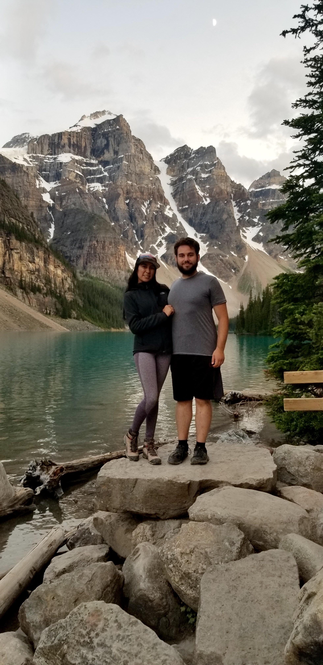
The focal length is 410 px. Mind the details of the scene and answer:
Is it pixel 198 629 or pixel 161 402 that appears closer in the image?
pixel 198 629

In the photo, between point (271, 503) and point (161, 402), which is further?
point (161, 402)

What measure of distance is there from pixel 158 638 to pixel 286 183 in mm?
11305

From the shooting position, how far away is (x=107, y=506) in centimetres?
587

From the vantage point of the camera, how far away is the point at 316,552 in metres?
3.94

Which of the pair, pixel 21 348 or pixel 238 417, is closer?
pixel 238 417

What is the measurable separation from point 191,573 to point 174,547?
310mm

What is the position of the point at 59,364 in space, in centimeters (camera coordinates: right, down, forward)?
(-983, 311, 3972)

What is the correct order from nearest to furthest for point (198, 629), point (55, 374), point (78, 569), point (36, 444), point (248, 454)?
point (198, 629)
point (78, 569)
point (248, 454)
point (36, 444)
point (55, 374)

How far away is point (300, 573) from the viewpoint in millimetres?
3928

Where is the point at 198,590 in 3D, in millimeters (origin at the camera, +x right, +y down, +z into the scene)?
(355, 2496, 3988)

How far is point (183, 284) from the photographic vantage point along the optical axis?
20.6 ft

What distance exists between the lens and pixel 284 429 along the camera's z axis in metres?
11.7

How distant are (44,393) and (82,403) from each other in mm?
3886

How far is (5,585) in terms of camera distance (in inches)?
205

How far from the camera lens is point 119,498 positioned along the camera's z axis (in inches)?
226

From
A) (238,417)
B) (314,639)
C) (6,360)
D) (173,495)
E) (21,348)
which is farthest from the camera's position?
(21,348)

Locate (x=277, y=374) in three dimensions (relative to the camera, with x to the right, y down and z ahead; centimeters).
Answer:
(334, 121, 1180)

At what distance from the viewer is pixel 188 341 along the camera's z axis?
20.2 feet

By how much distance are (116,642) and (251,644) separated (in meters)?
1.05

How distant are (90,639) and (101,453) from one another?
33.9ft

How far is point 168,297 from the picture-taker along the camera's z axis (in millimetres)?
6383

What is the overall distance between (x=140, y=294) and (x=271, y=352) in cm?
643
